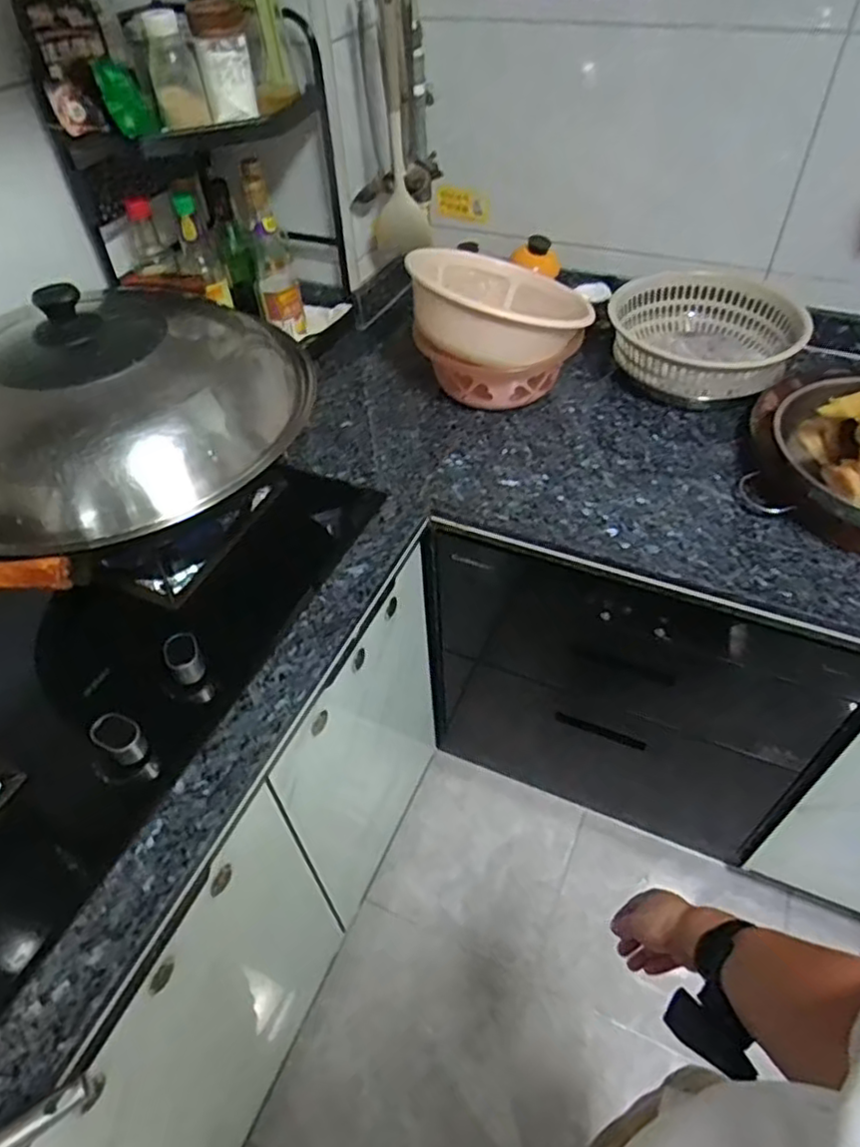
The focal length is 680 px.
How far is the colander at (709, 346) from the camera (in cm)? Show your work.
Opposite edges: (611, 327), (813, 327)
Real span ≈ 32.8 cm
Apparent span = 813 - 611 = 202 px
Depth = focal length · real span / apparent span = 680 · 32.8 / 202 = 110.4 cm
